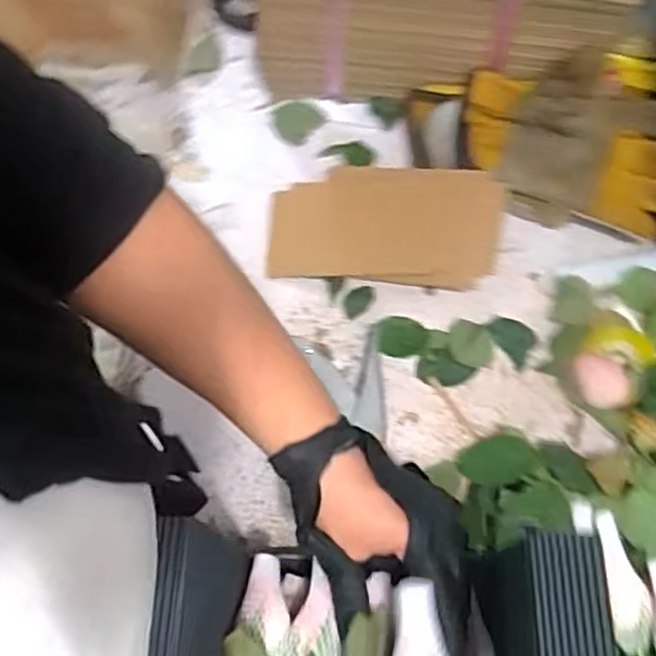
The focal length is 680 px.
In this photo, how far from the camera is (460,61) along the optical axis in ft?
1.85

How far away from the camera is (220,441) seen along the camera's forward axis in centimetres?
51.9

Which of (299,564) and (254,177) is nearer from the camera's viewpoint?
(299,564)

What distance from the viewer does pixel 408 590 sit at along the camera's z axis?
35.2cm

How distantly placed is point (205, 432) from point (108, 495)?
30.2 centimetres

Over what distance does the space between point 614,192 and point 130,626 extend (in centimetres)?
49.0

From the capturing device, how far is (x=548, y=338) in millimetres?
539

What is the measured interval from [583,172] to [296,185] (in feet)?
0.80

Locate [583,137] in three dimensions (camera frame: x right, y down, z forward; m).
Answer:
(0.214, -0.160, 0.551)

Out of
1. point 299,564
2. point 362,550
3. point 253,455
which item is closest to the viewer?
point 362,550

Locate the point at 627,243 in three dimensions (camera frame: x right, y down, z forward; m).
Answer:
(0.259, -0.073, 0.565)

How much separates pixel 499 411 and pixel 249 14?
447 millimetres

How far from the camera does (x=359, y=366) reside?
541mm

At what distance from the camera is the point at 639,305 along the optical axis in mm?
542

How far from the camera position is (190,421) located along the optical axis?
0.52 metres

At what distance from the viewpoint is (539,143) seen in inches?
22.01

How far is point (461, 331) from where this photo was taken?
0.55 metres

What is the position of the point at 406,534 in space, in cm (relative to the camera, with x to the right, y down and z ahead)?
(4.3, 11.3, 36.9)

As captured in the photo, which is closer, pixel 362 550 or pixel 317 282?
pixel 362 550

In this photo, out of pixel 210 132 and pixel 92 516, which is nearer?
pixel 92 516

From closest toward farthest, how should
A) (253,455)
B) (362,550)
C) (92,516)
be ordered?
(92,516) → (362,550) → (253,455)

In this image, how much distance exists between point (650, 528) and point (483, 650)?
0.494 ft

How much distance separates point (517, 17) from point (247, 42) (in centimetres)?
27.0
